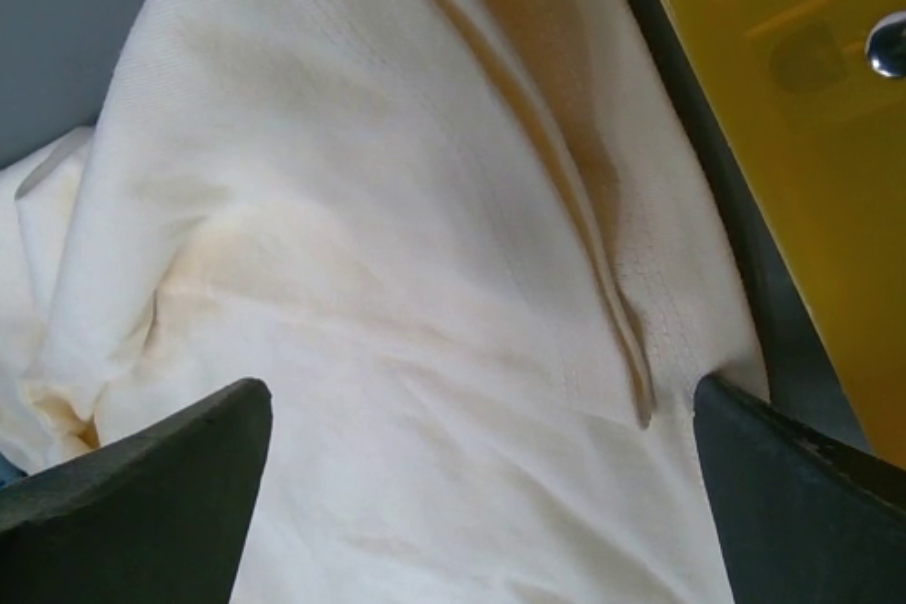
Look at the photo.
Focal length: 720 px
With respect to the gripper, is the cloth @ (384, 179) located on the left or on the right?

Pretty sure it's left.

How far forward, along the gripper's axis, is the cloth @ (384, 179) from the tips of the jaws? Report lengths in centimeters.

Estimated 4 cm.

